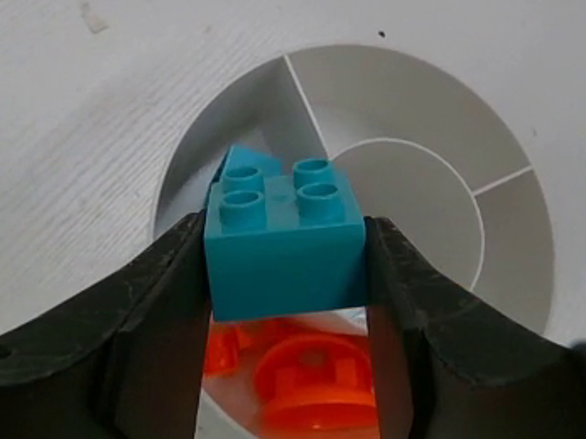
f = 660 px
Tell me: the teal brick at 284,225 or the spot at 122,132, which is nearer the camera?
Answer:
the teal brick at 284,225
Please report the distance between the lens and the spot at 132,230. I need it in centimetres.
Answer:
approximately 30.4 cm
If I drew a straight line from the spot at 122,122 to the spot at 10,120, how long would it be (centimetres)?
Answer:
approximately 4.9 cm
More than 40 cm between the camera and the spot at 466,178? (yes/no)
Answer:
no
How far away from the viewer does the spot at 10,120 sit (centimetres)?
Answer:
approximately 29.9 cm
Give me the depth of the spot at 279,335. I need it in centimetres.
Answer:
approximately 26.3 cm
